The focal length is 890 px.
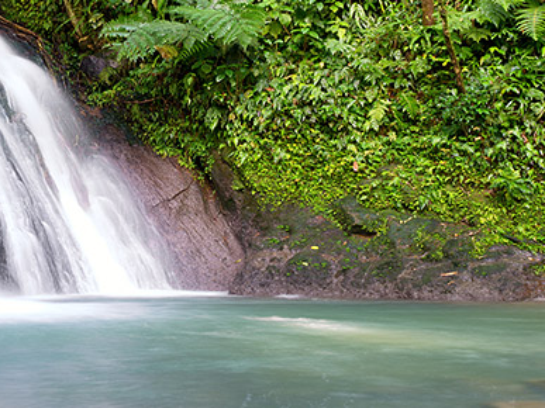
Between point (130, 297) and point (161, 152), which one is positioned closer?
point (130, 297)

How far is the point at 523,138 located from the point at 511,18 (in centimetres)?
129

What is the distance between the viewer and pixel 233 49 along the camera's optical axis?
393 inches

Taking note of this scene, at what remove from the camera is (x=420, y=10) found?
10.3 meters

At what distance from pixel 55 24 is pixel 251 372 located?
8.50 m

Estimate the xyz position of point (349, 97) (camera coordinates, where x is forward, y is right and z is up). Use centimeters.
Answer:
(983, 77, 113)

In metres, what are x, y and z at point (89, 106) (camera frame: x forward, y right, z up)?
(10.86, -2.25, 1.22)

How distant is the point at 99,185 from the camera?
998cm

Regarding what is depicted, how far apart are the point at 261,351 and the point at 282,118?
5322 mm

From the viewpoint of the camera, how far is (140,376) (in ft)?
13.2

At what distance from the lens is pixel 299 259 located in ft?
30.9

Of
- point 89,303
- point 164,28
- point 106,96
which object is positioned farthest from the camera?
point 106,96

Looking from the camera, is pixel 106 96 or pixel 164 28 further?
pixel 106 96

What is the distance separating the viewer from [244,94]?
33.0ft

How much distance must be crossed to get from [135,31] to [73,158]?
1733mm

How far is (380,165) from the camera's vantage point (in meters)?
9.70

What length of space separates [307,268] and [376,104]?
1.89 m

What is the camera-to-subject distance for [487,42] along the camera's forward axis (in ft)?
33.3

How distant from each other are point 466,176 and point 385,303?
6.62 ft

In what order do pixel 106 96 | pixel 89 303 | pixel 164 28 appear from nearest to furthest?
pixel 89 303
pixel 164 28
pixel 106 96

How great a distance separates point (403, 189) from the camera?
9.51 metres

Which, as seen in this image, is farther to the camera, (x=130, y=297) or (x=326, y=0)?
(x=326, y=0)

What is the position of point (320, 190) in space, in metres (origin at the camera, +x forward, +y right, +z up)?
(9.78, 0.47, 0.14)
